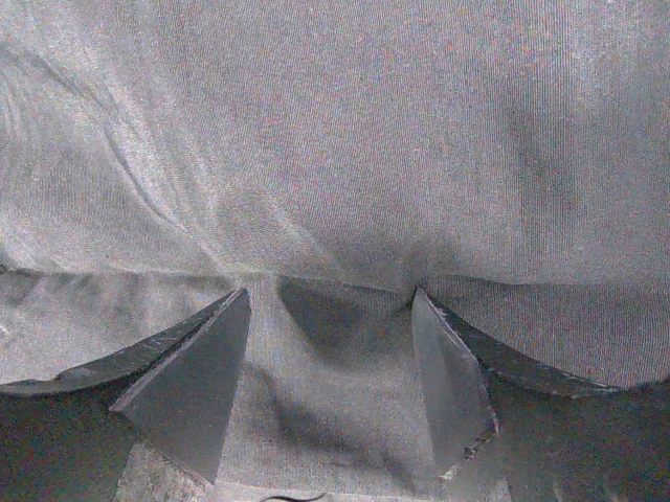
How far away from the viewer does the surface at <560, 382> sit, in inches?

2.7 inches

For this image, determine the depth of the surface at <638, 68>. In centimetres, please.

10.3 centimetres

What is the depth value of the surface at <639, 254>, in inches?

4.7 inches

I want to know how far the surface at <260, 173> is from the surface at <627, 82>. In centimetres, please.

10.8 centimetres

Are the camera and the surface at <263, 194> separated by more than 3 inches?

yes

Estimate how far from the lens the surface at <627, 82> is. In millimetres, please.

105 millimetres

